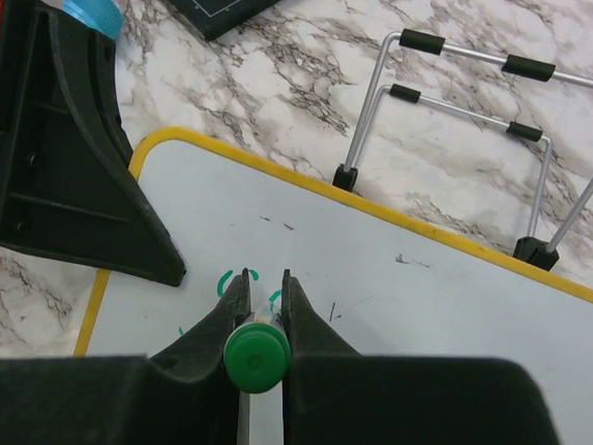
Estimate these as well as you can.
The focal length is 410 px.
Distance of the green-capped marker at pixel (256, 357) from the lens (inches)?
About 3.1in

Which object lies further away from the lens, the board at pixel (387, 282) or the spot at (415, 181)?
The spot at (415, 181)

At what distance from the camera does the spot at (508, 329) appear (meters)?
About 0.183m

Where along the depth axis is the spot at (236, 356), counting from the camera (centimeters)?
About 7.8cm

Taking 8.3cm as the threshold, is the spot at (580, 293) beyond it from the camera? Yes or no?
Yes

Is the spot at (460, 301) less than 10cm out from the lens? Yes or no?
No

